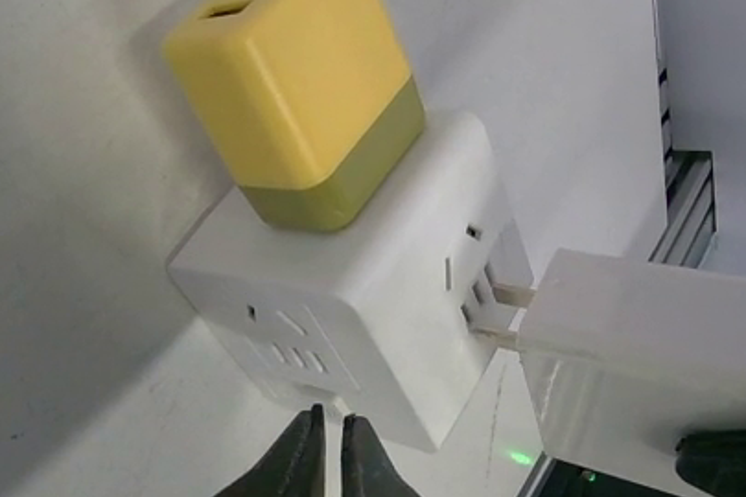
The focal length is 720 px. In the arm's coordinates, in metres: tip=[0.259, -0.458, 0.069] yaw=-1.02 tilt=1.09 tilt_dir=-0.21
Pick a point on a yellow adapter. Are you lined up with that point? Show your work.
Yellow adapter: pixel (288, 61)
Spot straight below the gripper: (170, 389)
Gap right in the picture ~ -0.012 m (measured parallel to the ground, though from here the point appears right of the landing spot)
Gap up in the picture ~ 0.070 m
Picture right, in the arm's axes = (cos(yaw), sin(yaw)) = (cos(-1.02), sin(-1.02)) = (0.523, -0.852)
Picture up, in the arm's axes = (-sin(yaw), cos(yaw)) = (0.852, 0.523)
Move = gap right * picture right + gap up * picture up = -0.012 * (0.523, -0.852) + 0.070 * (0.852, 0.523) = (0.053, 0.047) m
New position = tip + move = (0.259, -0.458) + (0.053, 0.047) = (0.312, -0.411) m
Distance to move = sqrt(0.053**2 + 0.047**2) = 0.071 m
Lined up (within 0.02 m)? 0.071 >= 0.02, so no
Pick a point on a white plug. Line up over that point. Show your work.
White plug: pixel (350, 319)
Spot straight below the gripper: (170, 389)
Gap right in the picture ~ 0.001 m
Gap up in the picture ~ 0.023 m
Picture right, in the arm's axes = (cos(yaw), sin(yaw)) = (cos(-1.02), sin(-1.02)) = (0.523, -0.852)
Picture up, in the arm's axes = (-sin(yaw), cos(yaw)) = (0.852, 0.523)
Move = gap right * picture right + gap up * picture up = 0.001 * (0.523, -0.852) + 0.023 * (0.852, 0.523) = (0.020, 0.011) m
New position = tip + move = (0.259, -0.458) + (0.020, 0.011) = (0.279, -0.447) m
Distance to move = sqrt(0.020**2 + 0.011**2) = 0.023 m
Lined up before the move (within 0.02 m)? 0.023 >= 0.02, so no
